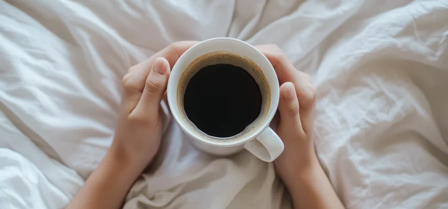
How wide is the coffee at 223,96, so I know how far to open the claw? Approximately 2.9 inches.
What depth does the camera see the mug rim at 174,94 at? Approximately 14.2 inches.
Wider than 5.9 inches? I mean the mug rim at 174,94. (Y/N) N.
the white ceramic mug at 257,137 how wide Approximately 3.4 inches.
Work out how far the white ceramic mug at 257,137 is from the camera's viewpoint. Approximately 13.5 inches.
